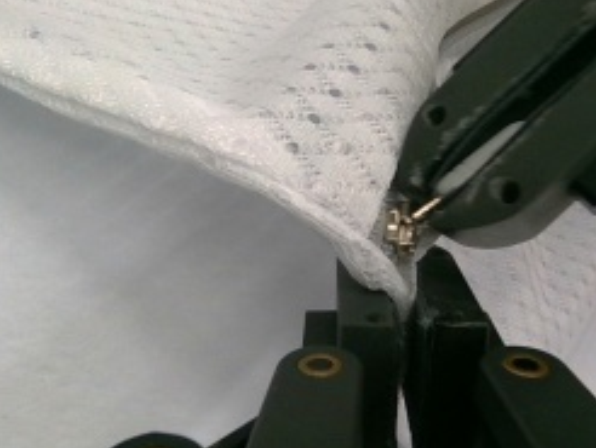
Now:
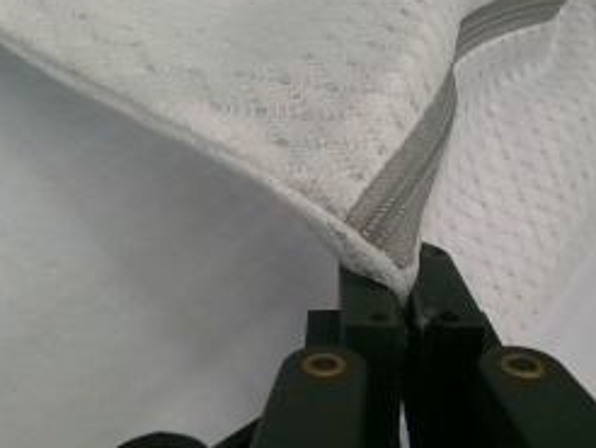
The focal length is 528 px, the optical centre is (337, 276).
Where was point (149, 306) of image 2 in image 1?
[153, 398]
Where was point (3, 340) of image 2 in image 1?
[7, 447]
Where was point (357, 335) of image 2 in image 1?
on the gripper
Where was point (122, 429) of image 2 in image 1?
out of view
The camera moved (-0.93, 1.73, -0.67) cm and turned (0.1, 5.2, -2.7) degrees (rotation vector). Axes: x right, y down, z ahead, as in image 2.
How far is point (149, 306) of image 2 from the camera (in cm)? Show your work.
In image 1: (153, 398)
Lens distortion: small
With the camera's turn undone = (153, 398) rotated by (-0.1, -5.2, 2.7) degrees = (91, 393)
Parallax in y = 393 - 306 = 87 px
Pixels from centre = 393 - 276 = 117 px
Depth = (focal length · move down - pixels from centre · move ahead) / parallax = (528 · 1.73 - 117 · (-0.67)) / 87 = (913.44 - (-78.39)) / 87 = 991.83 / 87 = 11.4 cm
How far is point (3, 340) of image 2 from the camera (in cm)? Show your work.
In image 1: (7, 447)
Lens distortion: small
With the camera's turn undone = (7, 447) rotated by (-0.1, -5.2, 2.7) degrees = (-73, 441)
Parallax in y = 441 - 340 = 101 px
Pixels from centre = 441 - 276 = 165 px
Depth = (focal length · move down - pixels from centre · move ahead) / parallax = (528 · 1.73 - 165 · (-0.67)) / 101 = (913.44 - (-110.55)) / 101 = 1023.99 / 101 = 10.1 cm
